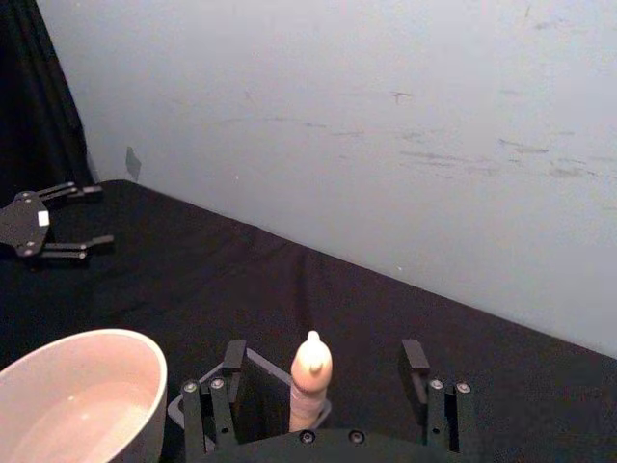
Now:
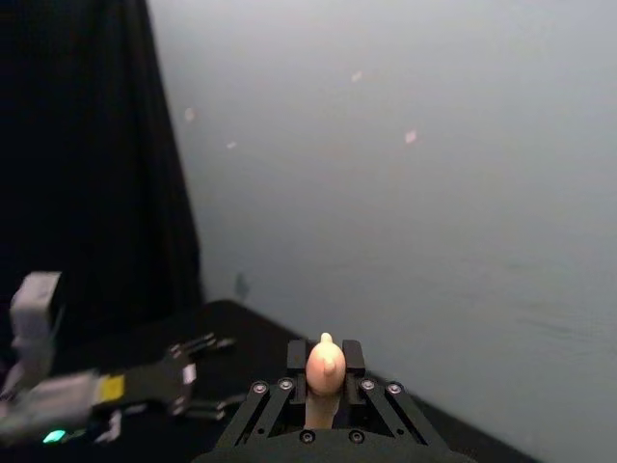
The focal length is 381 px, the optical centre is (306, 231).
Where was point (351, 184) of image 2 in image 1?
[235, 19]
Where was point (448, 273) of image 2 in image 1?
[334, 113]
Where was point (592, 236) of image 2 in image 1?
[464, 52]
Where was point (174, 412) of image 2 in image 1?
[22, 254]
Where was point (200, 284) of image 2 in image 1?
[88, 166]
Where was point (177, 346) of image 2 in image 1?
[30, 193]
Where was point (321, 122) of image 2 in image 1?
out of view
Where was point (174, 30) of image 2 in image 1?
out of view
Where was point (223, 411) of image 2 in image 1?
[85, 251]
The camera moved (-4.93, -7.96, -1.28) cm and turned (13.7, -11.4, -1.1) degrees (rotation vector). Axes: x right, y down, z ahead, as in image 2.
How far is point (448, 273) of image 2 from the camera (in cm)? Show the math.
Same point in image 1: (334, 113)
Lens distortion: small
With the camera's turn undone = (334, 113) rotated by (-13.7, 11.4, 1.1) degrees = (411, 207)
Disparity in y = 207 - 273 = -66 px
Pixels from centre = 207 - 231 = -24 px
Depth = (focal length · move down - pixels from centre · move ahead) / disparity = (381 · (-7.96) - (-24) · (-1.28)) / (-66) = (-3032.76 - 30.72) / (-66) = -3063.48 / (-66) = 46.4 cm
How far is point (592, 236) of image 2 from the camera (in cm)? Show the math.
Same point in image 1: (464, 52)
Lens distortion: small
With the camera's turn undone = (464, 52) rotated by (-13.7, 11.4, 1.1) degrees = (547, 145)
Disparity in y = 145 - 236 = -91 px
Pixels from centre = 145 - 231 = -86 px
Depth = (focal length · move down - pixels from centre · move ahead) / disparity = (381 · (-7.96) - (-86) · (-1.28)) / (-91) = (-3032.76 - 110.08) / (-91) = -3142.84 / (-91) = 34.5 cm
